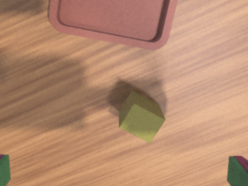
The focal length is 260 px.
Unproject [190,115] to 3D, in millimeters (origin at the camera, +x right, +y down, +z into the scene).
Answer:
(53, 17, 211)

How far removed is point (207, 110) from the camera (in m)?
0.210

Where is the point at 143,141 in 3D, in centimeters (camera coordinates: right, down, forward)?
(1.6, 3.9, 21.8)

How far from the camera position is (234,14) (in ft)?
0.612

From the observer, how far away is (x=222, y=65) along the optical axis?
0.198m

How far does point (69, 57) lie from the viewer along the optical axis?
19.4cm

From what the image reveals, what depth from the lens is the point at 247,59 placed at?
0.197m

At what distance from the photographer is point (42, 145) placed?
0.217 m

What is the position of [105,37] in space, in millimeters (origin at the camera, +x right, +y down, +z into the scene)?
(-13, -38, 178)

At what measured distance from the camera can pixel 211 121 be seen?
0.698 ft

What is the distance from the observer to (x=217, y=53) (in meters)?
0.195

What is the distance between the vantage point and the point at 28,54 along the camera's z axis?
193mm
